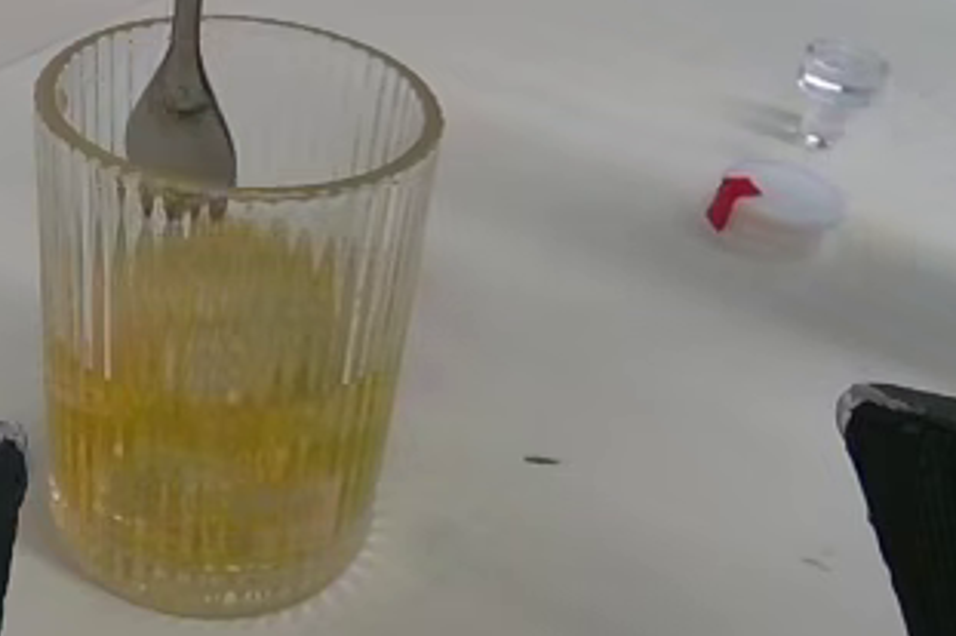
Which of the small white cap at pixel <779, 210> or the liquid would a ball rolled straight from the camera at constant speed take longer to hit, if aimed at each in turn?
the small white cap
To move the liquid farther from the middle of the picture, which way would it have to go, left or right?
left
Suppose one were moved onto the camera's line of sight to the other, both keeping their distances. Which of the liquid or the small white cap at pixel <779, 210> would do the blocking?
the liquid
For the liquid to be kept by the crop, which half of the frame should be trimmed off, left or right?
right
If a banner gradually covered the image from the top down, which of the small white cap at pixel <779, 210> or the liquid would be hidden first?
the small white cap
